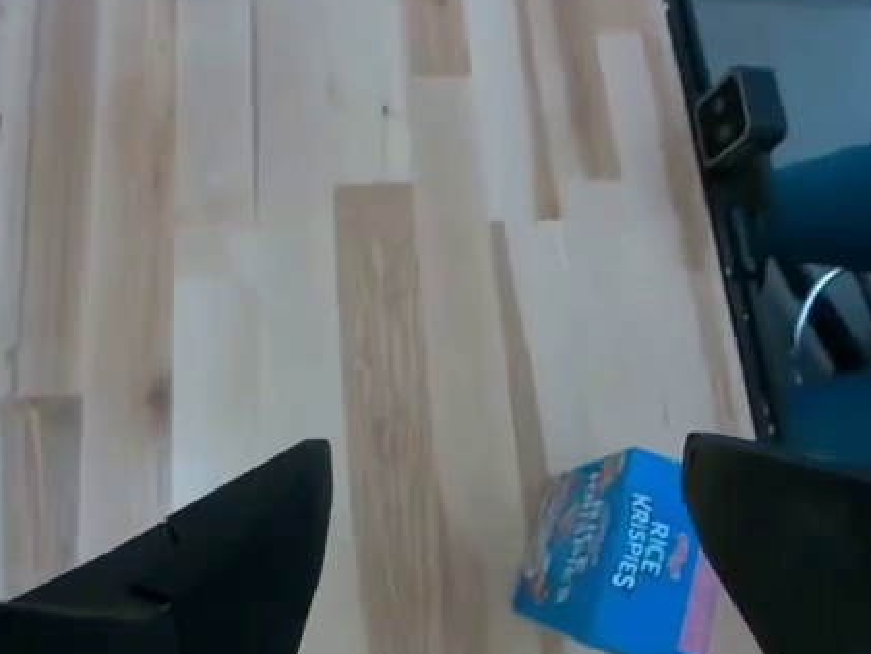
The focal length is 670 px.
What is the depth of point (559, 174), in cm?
42.3
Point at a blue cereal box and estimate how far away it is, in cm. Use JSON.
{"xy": [619, 586], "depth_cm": 23.7}
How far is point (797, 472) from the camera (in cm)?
8.1
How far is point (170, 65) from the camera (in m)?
0.39
